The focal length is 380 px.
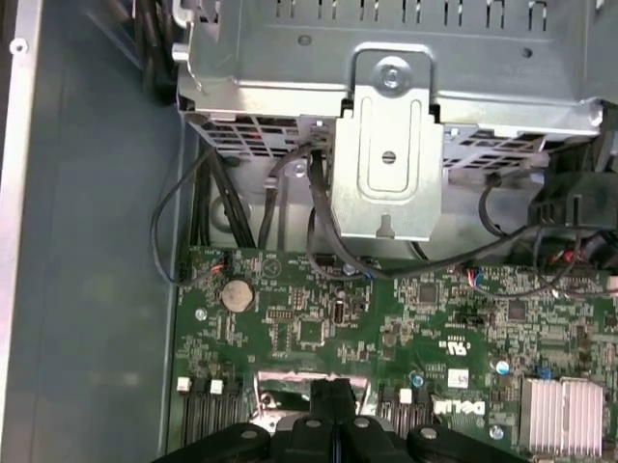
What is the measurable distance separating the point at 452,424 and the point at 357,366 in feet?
0.23

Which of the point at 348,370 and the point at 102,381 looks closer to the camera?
the point at 102,381

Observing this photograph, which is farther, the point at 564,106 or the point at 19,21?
the point at 564,106

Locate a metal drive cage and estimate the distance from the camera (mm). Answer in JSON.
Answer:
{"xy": [386, 145], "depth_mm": 169}

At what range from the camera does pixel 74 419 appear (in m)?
0.15

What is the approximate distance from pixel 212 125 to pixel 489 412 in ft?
0.80

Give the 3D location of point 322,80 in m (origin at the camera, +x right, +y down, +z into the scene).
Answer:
(0.007, -0.070, 0.172)

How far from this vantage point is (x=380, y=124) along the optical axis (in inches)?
6.68

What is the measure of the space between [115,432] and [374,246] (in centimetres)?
18.3

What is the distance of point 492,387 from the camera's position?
245mm

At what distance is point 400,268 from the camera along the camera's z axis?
239mm

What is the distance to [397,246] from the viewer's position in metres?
0.26

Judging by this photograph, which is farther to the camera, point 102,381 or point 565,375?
point 565,375

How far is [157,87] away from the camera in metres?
0.19

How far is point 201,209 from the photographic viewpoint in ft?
0.87

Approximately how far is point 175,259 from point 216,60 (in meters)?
0.14

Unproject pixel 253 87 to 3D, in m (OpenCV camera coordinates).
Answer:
(-0.024, -0.067, 0.173)

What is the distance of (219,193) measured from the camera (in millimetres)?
262
